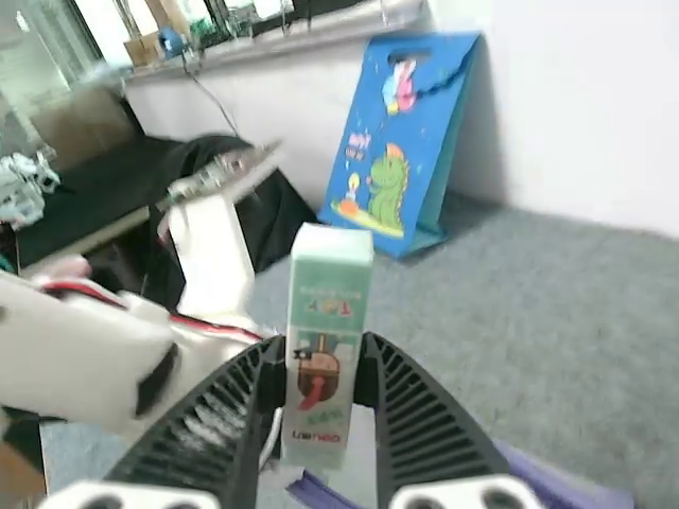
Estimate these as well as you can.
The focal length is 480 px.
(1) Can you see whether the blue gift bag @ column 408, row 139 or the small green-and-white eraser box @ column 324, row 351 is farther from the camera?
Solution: the blue gift bag
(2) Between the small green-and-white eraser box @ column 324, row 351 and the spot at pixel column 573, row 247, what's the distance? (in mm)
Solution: 445 millimeters
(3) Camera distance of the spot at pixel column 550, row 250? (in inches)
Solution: 20 inches
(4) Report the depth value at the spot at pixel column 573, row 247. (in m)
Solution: 0.49 meters
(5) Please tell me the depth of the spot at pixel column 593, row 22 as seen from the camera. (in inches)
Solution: 17 inches
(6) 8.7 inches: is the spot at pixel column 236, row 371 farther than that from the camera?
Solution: no
